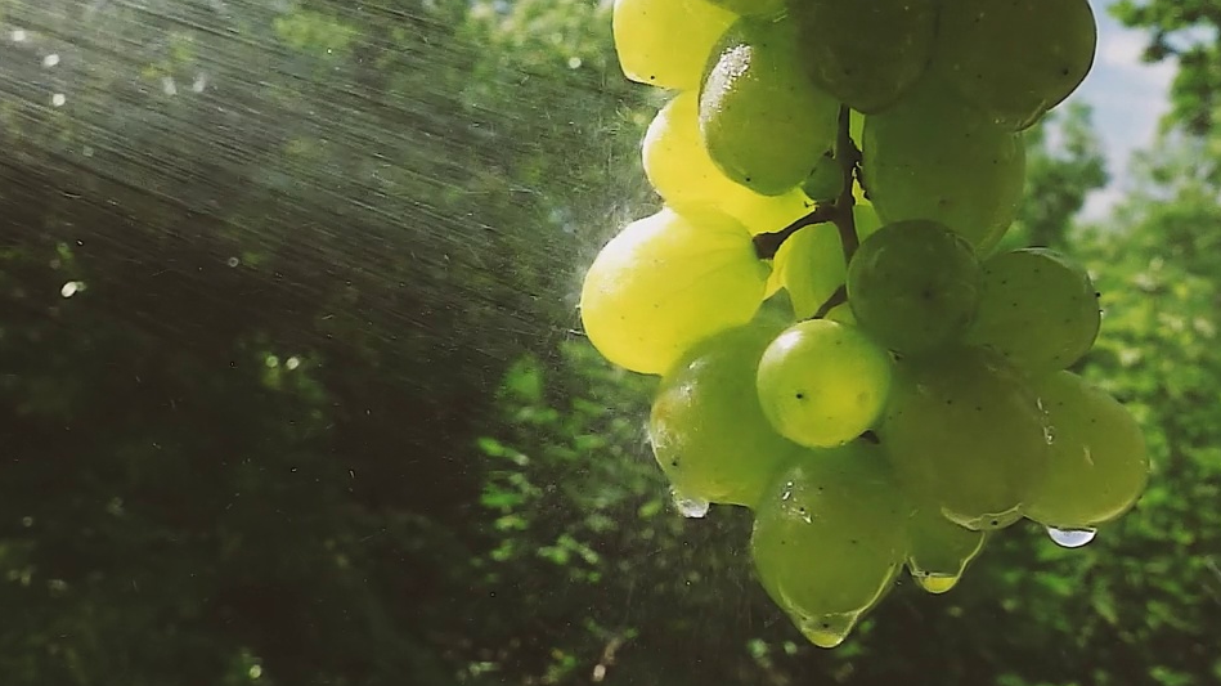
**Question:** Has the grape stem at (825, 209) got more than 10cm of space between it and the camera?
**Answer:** Yep.

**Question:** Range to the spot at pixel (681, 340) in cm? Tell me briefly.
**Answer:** Close to 19.1cm.

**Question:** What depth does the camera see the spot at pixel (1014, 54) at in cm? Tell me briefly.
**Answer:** Roughly 16.9cm.

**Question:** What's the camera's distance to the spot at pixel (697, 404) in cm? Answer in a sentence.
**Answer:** It's 18.1cm away.

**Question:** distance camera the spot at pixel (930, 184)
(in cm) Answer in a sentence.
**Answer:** Its depth is about 17.4cm.

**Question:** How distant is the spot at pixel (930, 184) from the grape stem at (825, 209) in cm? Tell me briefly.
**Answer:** Straight line: 1.5cm.

